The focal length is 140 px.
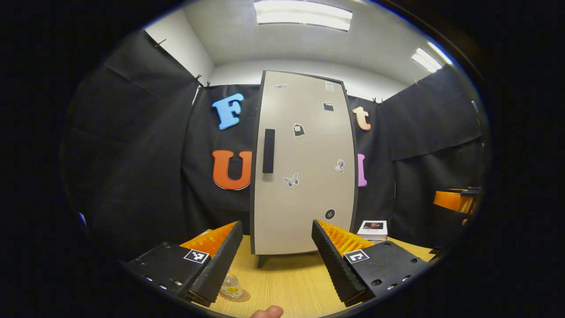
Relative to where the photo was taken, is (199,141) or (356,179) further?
(199,141)

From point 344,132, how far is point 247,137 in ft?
2.192

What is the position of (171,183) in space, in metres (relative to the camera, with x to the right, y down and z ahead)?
(-0.729, 0.174, 0.730)

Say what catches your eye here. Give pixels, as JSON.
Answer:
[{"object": "white ceiling", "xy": [287, 39]}]

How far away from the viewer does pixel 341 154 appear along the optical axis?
500 mm

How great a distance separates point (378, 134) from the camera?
38.56 inches

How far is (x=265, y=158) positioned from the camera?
17.74 inches

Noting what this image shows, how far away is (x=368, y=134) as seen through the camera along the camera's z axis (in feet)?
3.291

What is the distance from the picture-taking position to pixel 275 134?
1.564 ft

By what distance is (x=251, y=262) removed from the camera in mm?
493

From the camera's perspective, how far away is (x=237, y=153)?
938 millimetres

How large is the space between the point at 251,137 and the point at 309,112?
1.850 ft

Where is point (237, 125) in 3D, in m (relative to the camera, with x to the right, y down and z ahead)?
(-0.319, -0.292, 0.981)

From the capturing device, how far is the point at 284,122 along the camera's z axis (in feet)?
1.603

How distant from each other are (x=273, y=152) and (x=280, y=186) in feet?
0.415

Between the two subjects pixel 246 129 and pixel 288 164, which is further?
pixel 246 129

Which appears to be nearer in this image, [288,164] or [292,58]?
[288,164]

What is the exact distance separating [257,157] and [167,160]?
0.702 m
